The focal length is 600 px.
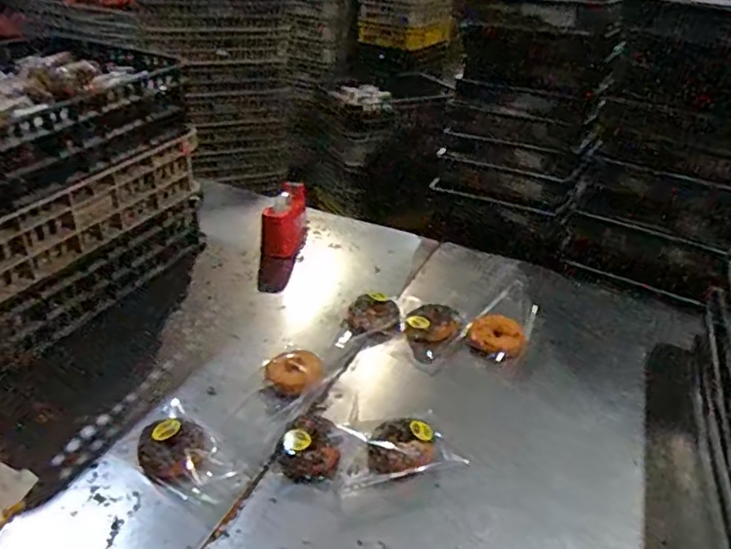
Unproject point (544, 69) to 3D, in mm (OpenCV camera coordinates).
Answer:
(454, -521, 1521)

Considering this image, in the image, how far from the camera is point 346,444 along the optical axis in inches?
34.34

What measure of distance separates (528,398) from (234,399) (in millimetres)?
492

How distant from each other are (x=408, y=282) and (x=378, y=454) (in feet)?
1.60

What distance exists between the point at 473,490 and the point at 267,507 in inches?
11.41

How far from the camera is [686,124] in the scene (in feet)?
4.62

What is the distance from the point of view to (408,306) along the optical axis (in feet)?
3.88

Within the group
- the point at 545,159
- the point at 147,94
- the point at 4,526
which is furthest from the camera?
the point at 545,159

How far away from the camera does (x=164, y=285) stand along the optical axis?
129.4 centimetres

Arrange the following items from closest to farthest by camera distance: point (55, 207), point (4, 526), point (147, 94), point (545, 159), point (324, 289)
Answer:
point (4, 526)
point (55, 207)
point (147, 94)
point (324, 289)
point (545, 159)

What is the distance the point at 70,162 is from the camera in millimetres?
1015

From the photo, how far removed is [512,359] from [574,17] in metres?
0.93

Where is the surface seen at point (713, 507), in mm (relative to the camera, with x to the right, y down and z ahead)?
(467, 312, 804)

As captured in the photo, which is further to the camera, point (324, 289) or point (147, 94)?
point (324, 289)

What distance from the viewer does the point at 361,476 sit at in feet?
2.77

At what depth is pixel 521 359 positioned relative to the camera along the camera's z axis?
1.07 meters

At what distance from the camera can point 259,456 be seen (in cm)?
88.0

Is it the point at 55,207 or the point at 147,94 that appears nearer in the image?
the point at 55,207

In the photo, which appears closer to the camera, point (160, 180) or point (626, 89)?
point (160, 180)

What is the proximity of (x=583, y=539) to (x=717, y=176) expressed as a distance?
0.96 metres

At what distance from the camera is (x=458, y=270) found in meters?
1.34

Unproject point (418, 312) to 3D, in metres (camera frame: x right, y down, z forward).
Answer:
(0.101, 0.072, 1.144)

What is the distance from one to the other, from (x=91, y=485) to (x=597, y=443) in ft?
2.49
